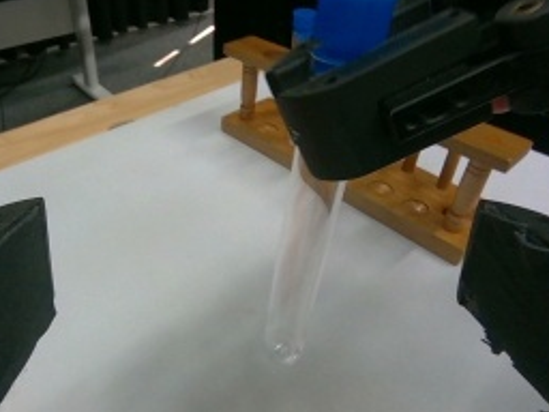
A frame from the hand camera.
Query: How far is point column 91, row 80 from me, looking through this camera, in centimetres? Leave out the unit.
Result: 175.8
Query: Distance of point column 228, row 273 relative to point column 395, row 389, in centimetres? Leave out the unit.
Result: 11.9
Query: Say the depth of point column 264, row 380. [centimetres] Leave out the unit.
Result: 25.2
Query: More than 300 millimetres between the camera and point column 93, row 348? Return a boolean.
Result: False
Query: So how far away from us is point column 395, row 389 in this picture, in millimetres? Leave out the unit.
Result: 258
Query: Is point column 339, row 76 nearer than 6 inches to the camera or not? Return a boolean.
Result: True
